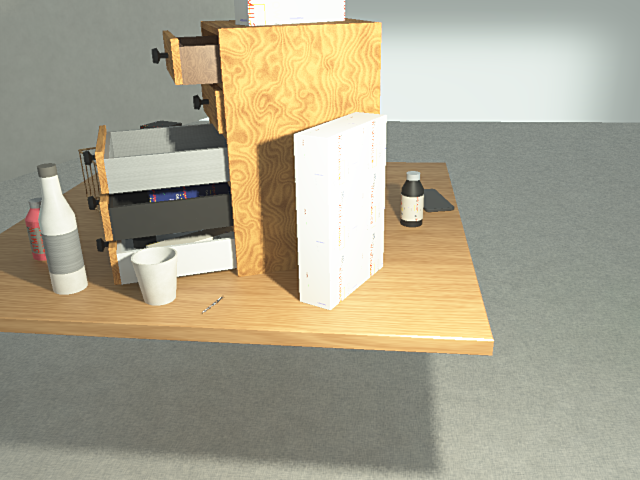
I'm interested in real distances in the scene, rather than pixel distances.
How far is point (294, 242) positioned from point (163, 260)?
0.243 metres

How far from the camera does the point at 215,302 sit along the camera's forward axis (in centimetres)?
104.3

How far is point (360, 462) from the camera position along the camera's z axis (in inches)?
62.81

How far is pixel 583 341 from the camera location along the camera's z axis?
2.107 meters

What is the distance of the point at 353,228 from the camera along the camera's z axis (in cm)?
103.3

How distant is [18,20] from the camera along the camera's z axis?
154.84 inches

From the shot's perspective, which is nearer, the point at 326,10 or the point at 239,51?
the point at 239,51

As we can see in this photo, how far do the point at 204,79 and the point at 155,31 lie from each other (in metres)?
4.454

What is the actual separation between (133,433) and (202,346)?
1.507ft

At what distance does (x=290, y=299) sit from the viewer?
1.057 m

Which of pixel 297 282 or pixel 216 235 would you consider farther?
pixel 216 235

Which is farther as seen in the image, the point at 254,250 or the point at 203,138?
the point at 203,138

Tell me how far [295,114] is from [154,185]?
274 mm

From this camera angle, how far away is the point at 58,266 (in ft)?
3.506

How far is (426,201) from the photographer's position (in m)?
1.491

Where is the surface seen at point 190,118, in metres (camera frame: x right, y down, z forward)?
(-1.202, -1.128, 5.628)

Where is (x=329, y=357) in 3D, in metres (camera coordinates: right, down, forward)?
(0.032, 0.397, 2.047)
